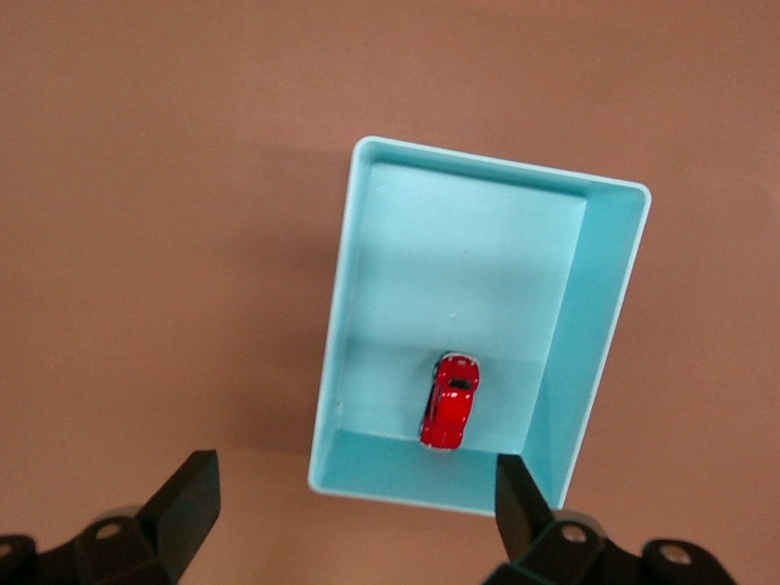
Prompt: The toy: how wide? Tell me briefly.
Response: Just about 4.5 cm.

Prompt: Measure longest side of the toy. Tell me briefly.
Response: Roughly 10.4 cm at its longest.

